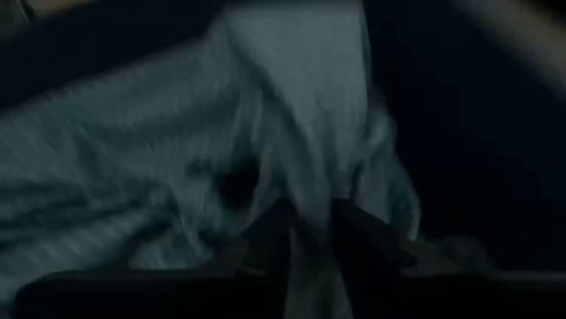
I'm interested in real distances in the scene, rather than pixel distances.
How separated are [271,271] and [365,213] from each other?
41 millimetres

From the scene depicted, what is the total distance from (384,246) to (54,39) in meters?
0.219

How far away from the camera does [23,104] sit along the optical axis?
18.2 cm

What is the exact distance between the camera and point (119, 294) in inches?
1.38

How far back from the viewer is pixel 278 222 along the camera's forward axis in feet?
0.269

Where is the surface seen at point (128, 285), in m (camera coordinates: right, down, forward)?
(-0.019, 0.015, 0.035)

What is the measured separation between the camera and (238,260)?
2.37 inches

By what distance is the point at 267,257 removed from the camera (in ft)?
0.206

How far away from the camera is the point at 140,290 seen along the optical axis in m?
0.035

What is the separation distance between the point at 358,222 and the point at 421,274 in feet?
0.092

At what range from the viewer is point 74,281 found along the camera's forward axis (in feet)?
0.114

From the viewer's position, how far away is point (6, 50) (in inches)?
6.63

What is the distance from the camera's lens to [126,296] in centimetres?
3.5

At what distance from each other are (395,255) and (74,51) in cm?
22.1

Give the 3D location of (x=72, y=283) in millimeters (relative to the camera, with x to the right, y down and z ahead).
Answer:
(-26, 15, 35)

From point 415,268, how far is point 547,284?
0.082 feet

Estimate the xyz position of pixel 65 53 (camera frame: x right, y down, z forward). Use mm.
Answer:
(-141, -69, 182)
